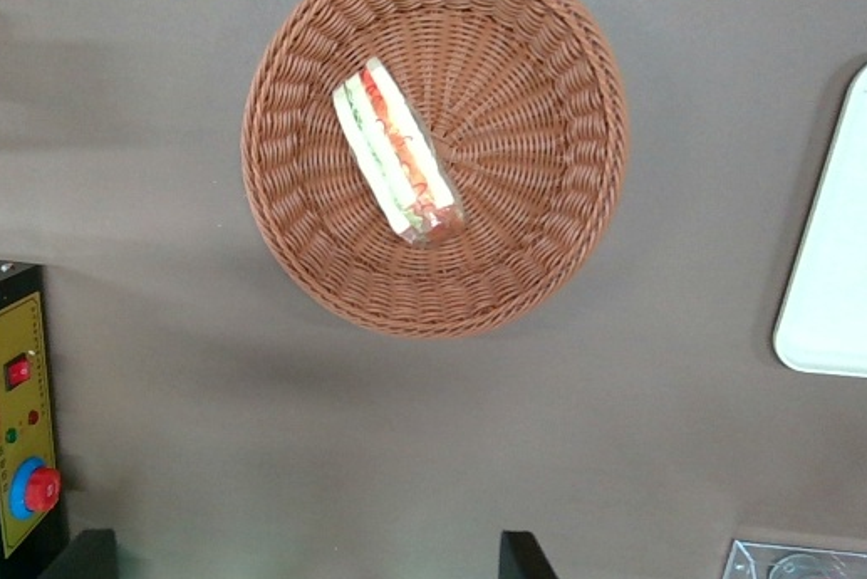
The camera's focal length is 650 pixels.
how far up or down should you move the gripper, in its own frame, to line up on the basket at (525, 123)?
up 6 in
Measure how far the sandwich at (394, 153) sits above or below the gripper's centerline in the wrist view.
up 5 in
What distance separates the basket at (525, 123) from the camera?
21 in
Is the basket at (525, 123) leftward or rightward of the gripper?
right
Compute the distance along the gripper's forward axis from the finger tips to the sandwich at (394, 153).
12 in
